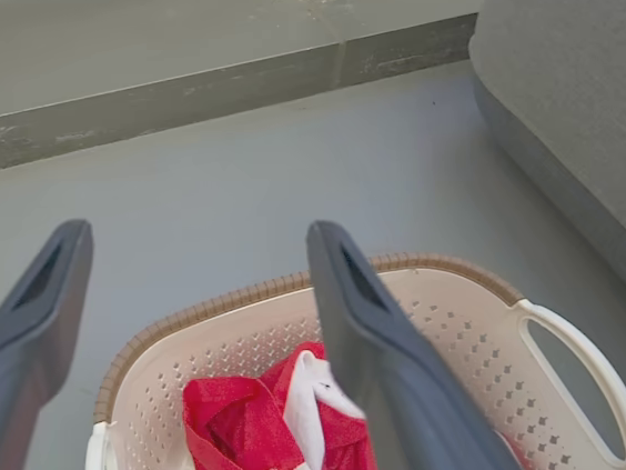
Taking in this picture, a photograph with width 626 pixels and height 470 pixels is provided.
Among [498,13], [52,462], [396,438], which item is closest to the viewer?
[396,438]

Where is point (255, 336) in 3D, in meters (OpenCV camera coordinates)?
(-0.041, 0.072, 0.390)

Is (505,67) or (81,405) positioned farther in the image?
(505,67)

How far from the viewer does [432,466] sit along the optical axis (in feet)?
0.22

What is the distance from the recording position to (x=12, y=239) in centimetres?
51.7

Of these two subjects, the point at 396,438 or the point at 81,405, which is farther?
the point at 81,405

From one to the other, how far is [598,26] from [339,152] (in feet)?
0.91

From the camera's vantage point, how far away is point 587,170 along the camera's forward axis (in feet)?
1.66

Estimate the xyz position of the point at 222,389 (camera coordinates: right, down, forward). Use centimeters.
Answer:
(-6.3, 10.8, 37.9)

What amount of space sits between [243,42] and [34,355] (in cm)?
62.7

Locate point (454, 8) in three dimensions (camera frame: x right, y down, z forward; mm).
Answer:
(175, -287, 725)

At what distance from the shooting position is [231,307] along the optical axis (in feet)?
1.18

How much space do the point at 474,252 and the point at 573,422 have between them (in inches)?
9.61

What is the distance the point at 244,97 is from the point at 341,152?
5.28 inches

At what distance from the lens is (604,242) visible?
534 mm

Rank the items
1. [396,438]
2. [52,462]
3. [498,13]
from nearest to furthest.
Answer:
[396,438] → [52,462] → [498,13]

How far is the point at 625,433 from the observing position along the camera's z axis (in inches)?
13.21

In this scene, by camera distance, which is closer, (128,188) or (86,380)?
(86,380)

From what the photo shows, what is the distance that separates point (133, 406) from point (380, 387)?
0.30 m

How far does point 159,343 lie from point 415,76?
0.55m

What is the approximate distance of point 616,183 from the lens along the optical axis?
484mm

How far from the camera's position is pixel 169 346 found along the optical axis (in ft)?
1.14

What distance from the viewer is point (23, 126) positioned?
0.54m
